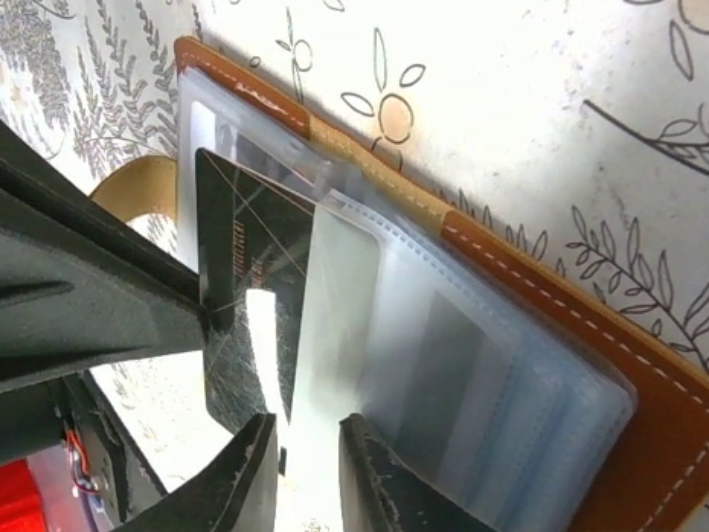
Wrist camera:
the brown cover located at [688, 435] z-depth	9.1 cm
